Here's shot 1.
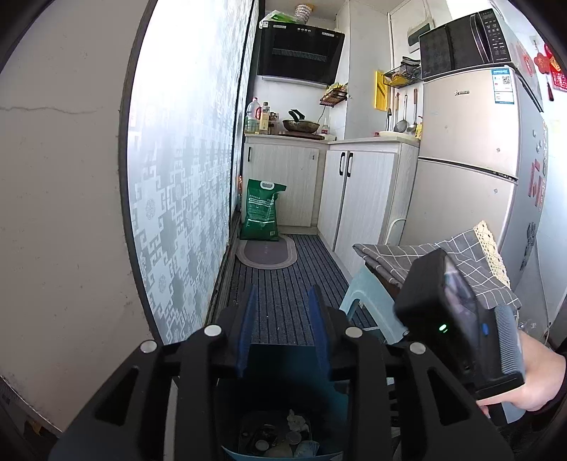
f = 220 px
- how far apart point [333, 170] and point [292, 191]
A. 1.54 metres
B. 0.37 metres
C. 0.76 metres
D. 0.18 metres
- B
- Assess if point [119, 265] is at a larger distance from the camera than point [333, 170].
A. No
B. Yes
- A
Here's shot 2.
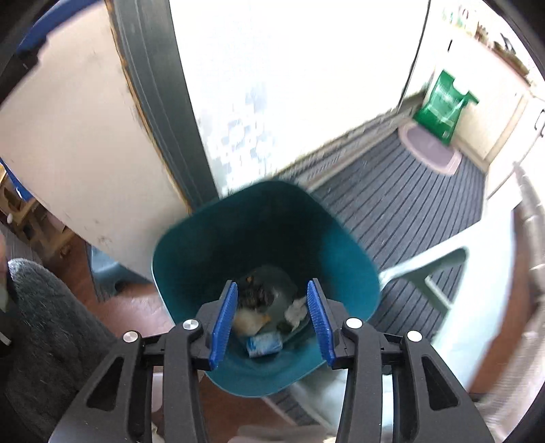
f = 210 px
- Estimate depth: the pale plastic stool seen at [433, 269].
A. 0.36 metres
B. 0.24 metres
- B
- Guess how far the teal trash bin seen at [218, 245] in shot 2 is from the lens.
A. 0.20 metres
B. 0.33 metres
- B
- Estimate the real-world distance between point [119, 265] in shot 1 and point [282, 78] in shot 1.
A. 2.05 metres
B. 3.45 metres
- A
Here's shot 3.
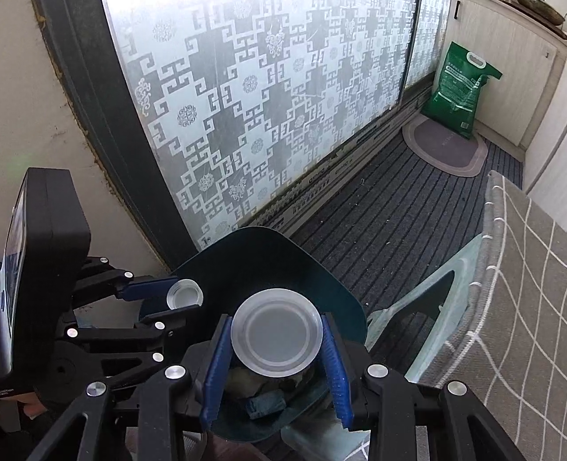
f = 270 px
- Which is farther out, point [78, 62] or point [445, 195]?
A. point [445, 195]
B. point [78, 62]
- A
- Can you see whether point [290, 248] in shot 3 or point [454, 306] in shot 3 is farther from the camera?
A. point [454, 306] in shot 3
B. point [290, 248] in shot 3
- B
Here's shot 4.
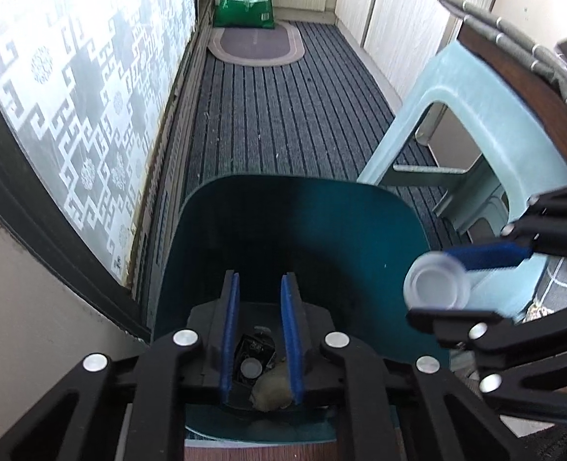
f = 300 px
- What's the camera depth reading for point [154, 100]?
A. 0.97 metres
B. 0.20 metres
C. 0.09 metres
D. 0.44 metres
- D
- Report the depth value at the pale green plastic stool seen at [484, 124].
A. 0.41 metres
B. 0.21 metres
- B
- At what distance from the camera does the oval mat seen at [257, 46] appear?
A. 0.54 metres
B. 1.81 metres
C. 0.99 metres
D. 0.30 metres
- C
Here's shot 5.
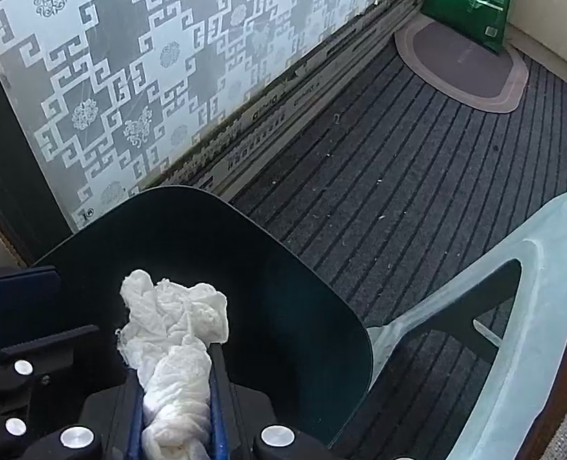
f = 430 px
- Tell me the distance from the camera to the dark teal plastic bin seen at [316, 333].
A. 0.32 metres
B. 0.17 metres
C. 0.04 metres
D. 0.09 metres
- A
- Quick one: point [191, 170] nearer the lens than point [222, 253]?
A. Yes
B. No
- B
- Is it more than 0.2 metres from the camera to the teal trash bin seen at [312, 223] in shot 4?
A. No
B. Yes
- B
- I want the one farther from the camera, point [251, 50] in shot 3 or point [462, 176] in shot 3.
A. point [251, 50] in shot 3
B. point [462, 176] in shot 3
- B
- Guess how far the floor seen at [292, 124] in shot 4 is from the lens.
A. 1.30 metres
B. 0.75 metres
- B
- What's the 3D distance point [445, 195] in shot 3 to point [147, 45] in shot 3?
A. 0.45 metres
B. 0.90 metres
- B
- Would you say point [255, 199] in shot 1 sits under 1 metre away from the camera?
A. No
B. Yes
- A
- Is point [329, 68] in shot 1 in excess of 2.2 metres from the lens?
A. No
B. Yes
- A
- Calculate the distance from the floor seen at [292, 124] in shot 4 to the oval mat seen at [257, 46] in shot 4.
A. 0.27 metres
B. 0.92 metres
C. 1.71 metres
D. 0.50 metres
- D
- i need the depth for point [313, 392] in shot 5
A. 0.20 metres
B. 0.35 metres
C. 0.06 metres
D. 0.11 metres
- B
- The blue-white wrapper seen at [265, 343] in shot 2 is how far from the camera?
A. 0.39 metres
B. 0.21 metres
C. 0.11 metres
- A
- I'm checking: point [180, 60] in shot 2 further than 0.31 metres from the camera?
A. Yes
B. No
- B
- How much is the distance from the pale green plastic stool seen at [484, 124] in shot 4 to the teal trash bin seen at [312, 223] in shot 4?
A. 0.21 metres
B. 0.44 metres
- A
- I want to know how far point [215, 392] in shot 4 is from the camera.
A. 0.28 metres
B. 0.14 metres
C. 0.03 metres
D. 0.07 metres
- D
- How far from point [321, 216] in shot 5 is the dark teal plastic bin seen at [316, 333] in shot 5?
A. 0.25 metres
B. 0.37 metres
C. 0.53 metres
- B
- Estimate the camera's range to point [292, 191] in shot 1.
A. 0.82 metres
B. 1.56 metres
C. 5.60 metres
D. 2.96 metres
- B
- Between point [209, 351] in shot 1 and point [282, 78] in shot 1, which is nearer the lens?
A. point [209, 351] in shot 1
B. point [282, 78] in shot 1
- A
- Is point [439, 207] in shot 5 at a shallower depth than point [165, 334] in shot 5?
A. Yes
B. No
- B
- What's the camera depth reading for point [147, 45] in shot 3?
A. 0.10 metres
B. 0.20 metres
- B
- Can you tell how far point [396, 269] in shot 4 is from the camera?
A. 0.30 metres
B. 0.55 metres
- A
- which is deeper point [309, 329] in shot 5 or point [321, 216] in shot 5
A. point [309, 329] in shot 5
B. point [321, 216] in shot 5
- B
